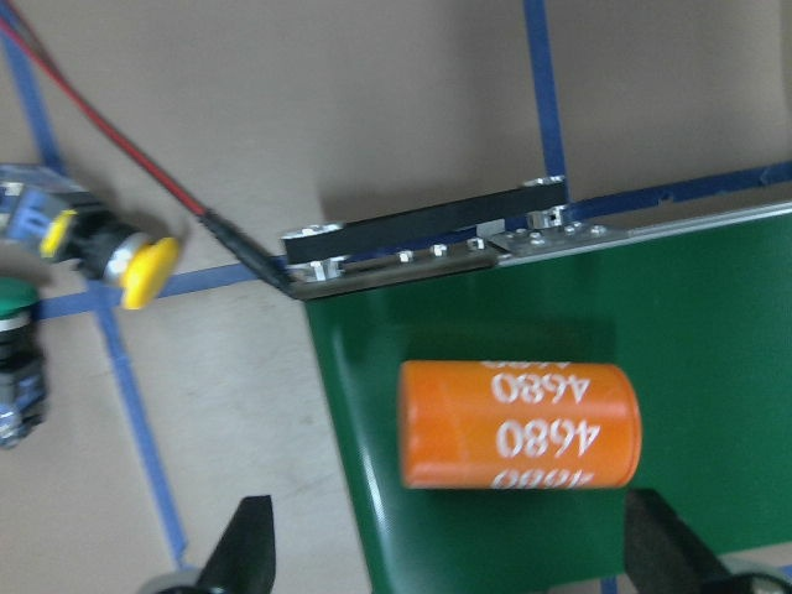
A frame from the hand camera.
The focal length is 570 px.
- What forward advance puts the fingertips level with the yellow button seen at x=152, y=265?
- Approximately 105 millimeters.
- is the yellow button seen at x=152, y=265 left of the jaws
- Yes.
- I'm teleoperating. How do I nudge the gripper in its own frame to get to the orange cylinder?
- 17 millimeters to the right / 9 millimeters up / 42 millimeters forward.
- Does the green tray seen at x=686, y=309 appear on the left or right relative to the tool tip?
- Right.
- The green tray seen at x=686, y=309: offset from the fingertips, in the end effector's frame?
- 101 millimeters to the right / 45 millimeters up / 75 millimeters forward.
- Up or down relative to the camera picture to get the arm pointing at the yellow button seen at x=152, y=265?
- Up.
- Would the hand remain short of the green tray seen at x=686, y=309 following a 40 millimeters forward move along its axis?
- Yes.
